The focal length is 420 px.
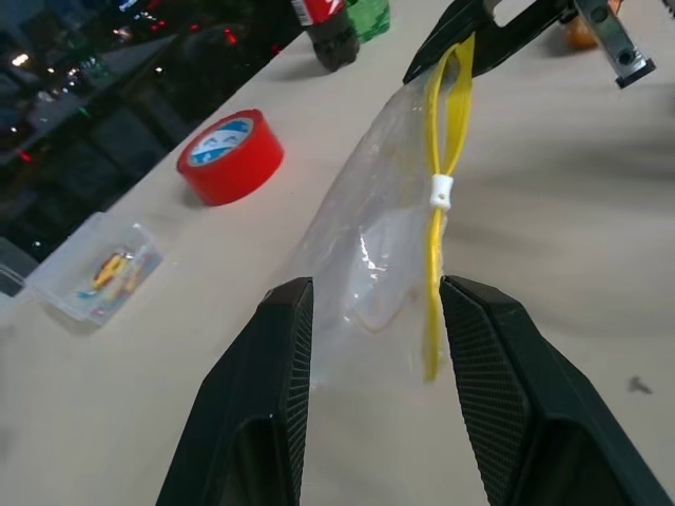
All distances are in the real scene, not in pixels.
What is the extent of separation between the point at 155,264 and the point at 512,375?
0.40 metres

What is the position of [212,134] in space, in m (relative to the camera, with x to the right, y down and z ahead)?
(-0.137, -0.135, 0.461)

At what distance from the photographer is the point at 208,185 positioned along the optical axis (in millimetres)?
424

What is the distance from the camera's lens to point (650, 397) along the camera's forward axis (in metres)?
0.17

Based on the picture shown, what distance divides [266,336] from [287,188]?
348 mm

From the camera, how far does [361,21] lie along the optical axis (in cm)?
53.4

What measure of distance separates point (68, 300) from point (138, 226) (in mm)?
101

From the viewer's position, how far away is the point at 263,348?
7.1 cm

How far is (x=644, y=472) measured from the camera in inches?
2.16

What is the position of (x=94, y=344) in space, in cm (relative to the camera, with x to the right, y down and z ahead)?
(-21.6, 7.8, 36.9)

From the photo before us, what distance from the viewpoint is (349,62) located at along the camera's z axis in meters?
0.53

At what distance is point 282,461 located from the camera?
0.06 meters

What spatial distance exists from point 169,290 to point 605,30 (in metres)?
0.36

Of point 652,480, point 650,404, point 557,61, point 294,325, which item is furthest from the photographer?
point 557,61

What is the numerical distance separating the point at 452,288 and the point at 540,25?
0.520 ft

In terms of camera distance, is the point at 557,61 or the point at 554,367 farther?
the point at 557,61

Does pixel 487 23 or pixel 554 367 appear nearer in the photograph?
pixel 554 367

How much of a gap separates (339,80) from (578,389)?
1.677ft

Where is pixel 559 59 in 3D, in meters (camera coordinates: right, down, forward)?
(0.188, -0.167, 0.349)

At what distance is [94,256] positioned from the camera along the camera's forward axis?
1.480ft

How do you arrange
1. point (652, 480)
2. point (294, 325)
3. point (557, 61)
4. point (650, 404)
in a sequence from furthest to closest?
point (557, 61) → point (650, 404) → point (294, 325) → point (652, 480)

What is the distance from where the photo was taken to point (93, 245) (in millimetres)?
462

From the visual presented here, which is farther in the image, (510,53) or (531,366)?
(510,53)
